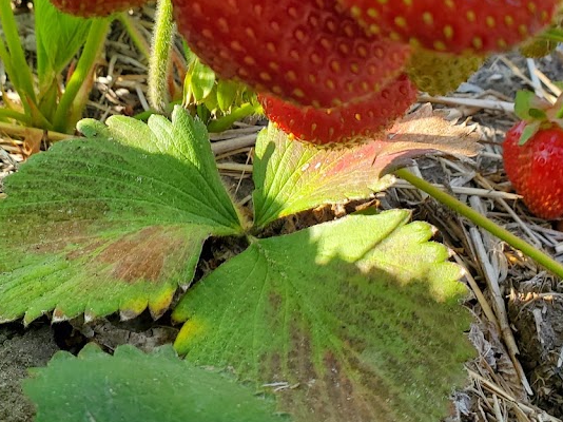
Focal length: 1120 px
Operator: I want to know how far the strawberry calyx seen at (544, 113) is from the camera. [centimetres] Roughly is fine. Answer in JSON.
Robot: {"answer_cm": 31}
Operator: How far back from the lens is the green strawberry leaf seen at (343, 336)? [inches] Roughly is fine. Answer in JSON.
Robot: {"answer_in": 9}
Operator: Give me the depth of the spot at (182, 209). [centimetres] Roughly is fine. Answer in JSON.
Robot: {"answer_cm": 25}
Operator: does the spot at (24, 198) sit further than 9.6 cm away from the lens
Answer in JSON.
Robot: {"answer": true}
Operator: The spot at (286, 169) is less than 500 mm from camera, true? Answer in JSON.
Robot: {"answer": true}
